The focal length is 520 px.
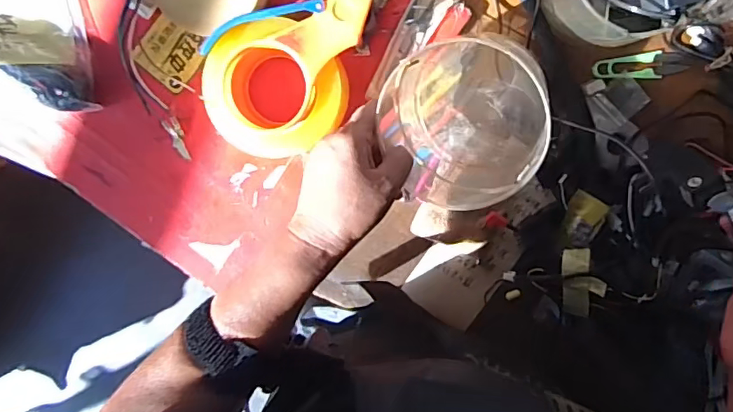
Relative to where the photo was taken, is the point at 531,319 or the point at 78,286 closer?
the point at 531,319

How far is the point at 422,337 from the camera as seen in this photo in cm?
44.2

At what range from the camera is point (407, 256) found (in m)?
0.54

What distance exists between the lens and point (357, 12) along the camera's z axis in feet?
1.44

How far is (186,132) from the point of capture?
0.53 meters

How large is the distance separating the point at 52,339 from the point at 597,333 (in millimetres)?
1532

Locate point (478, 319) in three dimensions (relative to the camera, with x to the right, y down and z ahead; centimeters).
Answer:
(11.7, 11.7, 53.1)

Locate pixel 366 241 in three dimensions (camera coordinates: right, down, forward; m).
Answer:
(0.003, 0.036, 0.535)

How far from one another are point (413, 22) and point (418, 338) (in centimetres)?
28.9

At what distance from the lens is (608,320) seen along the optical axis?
503 mm

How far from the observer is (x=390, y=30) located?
49.1cm

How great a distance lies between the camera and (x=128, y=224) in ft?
1.85

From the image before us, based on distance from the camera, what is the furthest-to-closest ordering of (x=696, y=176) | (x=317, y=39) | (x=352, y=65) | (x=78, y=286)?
(x=78, y=286)
(x=352, y=65)
(x=317, y=39)
(x=696, y=176)

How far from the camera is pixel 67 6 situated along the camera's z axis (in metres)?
0.52

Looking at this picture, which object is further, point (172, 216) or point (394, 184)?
point (172, 216)

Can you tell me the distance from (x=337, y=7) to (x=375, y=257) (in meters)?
0.24

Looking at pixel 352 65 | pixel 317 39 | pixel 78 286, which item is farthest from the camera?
pixel 78 286

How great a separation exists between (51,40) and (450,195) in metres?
0.40

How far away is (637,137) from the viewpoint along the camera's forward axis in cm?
47.7

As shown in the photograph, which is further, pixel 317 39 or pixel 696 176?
pixel 317 39

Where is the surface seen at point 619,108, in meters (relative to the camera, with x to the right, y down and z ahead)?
(0.249, -0.096, 0.485)

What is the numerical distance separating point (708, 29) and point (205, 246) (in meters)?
0.53

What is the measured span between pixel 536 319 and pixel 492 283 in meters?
0.06
